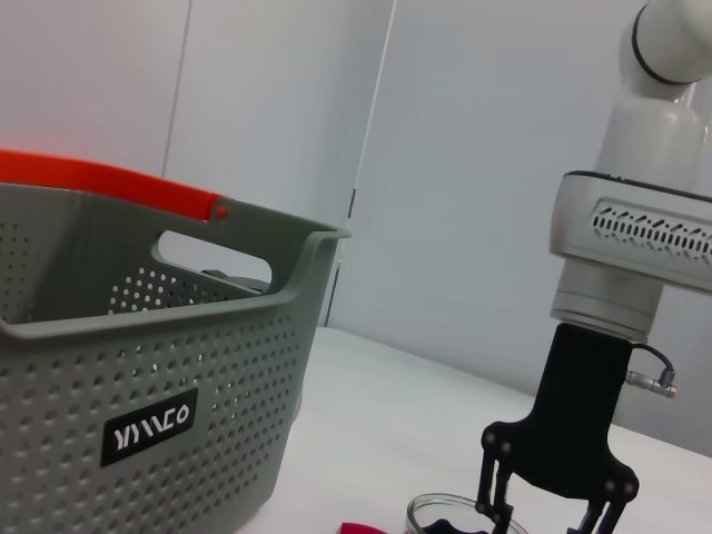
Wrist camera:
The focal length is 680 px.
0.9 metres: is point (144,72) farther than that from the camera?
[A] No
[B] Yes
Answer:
A
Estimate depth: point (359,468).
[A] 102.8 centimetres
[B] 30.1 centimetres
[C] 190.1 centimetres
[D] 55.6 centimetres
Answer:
D
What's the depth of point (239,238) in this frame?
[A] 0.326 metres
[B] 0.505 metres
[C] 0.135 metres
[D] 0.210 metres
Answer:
B
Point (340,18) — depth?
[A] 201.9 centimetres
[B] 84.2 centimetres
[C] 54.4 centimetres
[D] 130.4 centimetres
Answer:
B
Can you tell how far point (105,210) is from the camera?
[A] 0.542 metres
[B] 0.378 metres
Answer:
A
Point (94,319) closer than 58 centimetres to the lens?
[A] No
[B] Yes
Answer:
B
